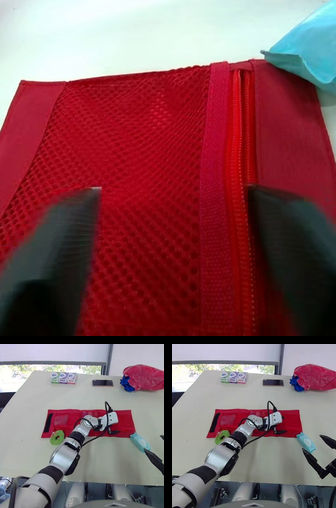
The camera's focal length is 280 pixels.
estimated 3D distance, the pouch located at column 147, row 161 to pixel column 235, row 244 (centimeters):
6.1
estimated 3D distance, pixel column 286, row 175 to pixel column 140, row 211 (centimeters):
6.1
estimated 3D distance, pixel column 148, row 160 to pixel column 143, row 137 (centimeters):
1.7
